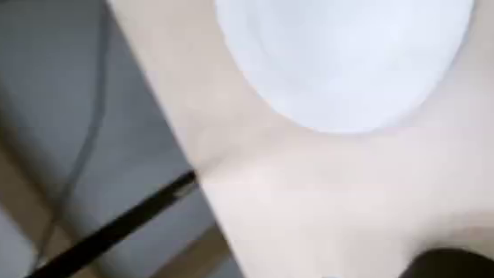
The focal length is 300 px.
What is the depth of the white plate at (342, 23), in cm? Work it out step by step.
Actual span ≈ 16.1 cm
Opposite edges: (224, 38), (463, 38)
Span in pixels = 463 - 224 = 239 px
Distance = focal length × actual span / span in pixels = 300 × 16.1 / 239 = 20.2 cm
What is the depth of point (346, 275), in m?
0.313
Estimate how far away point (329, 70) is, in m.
0.215
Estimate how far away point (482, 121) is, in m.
0.184
